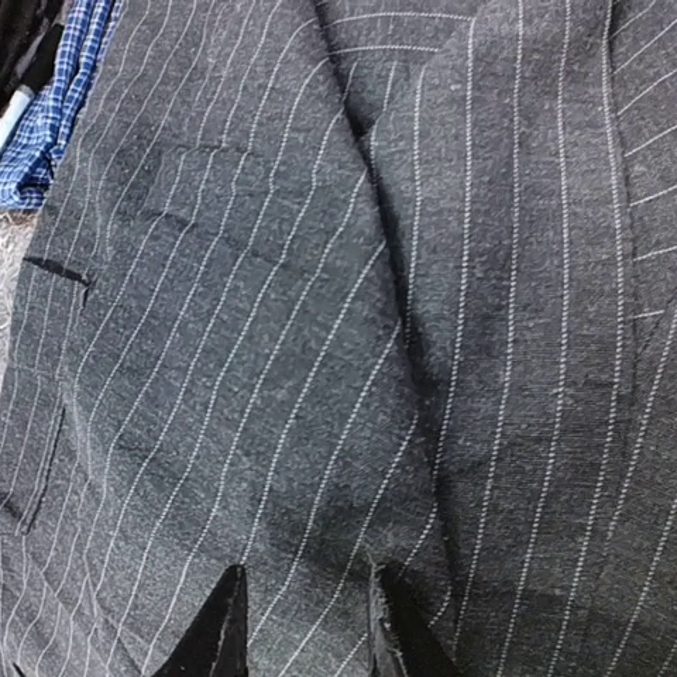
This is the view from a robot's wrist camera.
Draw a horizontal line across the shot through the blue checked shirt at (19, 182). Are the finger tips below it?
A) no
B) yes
B
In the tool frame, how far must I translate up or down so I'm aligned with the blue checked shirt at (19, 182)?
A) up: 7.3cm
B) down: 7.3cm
A
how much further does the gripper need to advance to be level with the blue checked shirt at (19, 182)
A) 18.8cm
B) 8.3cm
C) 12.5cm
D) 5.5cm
C
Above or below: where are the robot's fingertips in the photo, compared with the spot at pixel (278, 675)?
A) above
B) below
A
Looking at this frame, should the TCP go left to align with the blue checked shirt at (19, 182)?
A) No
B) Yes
B
